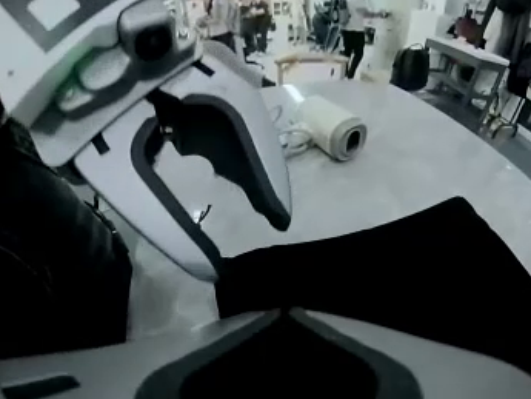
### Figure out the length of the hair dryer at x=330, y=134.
I'd put the hair dryer at x=330, y=134 at 12.0 cm.

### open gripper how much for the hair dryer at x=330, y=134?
Just about 7.2 cm.

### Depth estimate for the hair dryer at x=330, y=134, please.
That's 33.8 cm.

